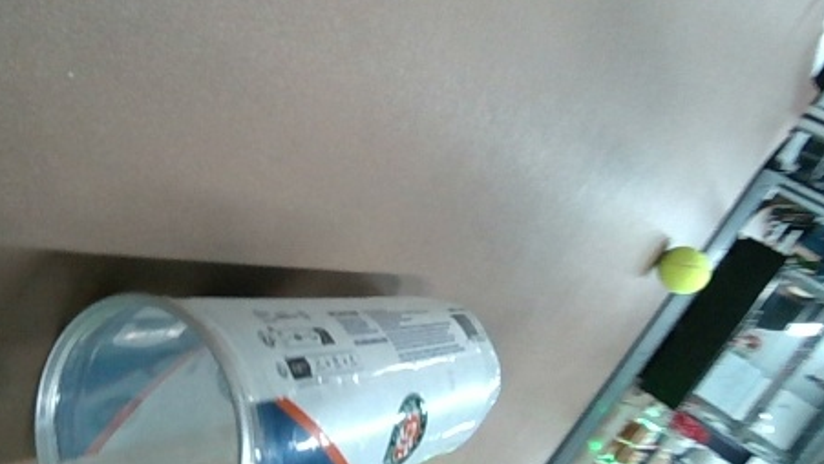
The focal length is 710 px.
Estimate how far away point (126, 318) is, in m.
0.197
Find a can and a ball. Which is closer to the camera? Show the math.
Can: pixel (203, 424), depth ≈ 20.7 cm
Ball: pixel (686, 269), depth ≈ 93.7 cm
Depths: 20.7 < 93.7
Closer: can
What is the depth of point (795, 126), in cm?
132.0
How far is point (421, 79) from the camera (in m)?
0.267
